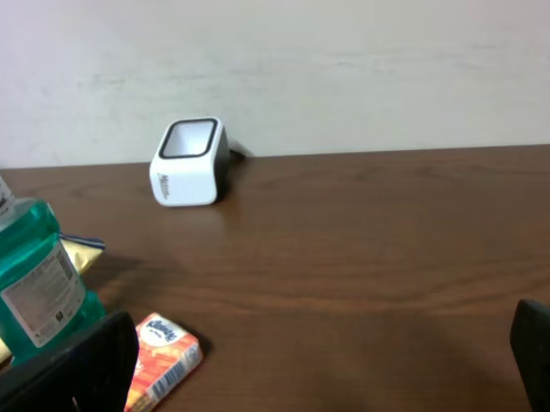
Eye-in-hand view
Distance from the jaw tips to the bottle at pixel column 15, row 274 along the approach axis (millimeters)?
About 129 mm.
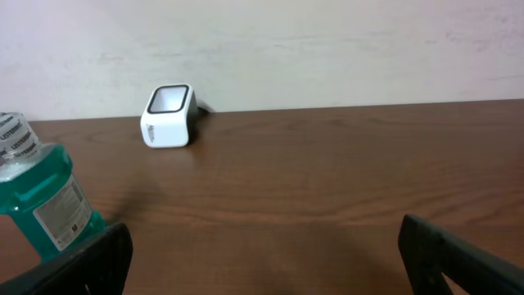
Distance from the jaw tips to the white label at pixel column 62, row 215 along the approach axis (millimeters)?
About 135 mm.
